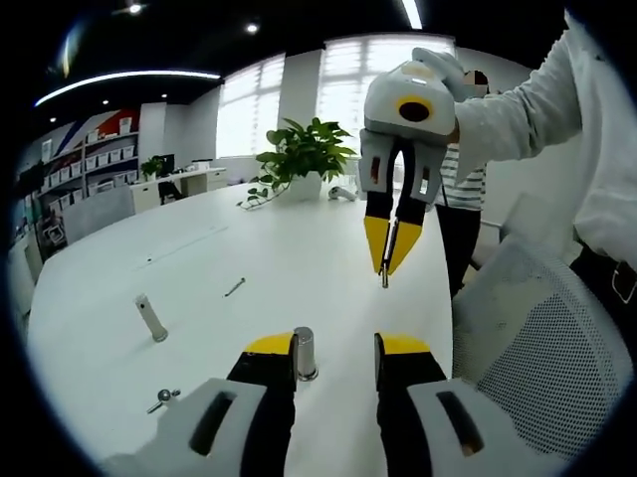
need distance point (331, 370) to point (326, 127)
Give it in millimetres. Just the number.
817

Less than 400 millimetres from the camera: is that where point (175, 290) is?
Yep.

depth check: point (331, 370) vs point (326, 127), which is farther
point (326, 127)

